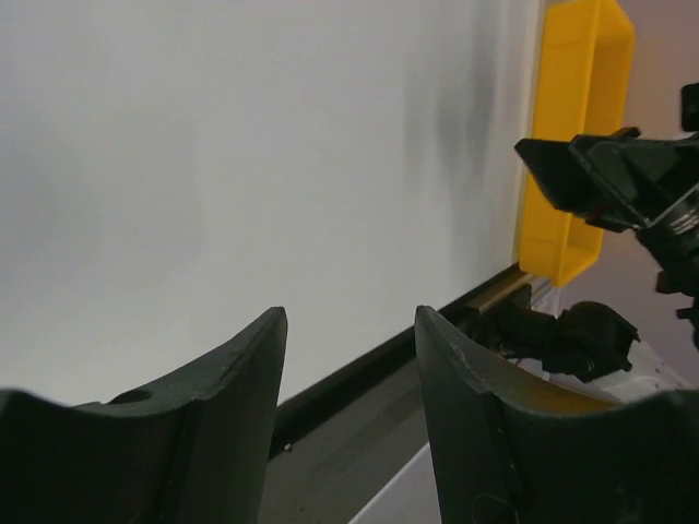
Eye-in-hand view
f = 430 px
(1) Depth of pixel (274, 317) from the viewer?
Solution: 13.0 centimetres
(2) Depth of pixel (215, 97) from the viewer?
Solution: 22.0 centimetres
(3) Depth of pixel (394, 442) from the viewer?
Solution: 41.9 centimetres
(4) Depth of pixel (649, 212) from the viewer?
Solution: 30.9 centimetres
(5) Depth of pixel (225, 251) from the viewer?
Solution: 23.8 centimetres
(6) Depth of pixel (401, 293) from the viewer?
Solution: 38.7 centimetres
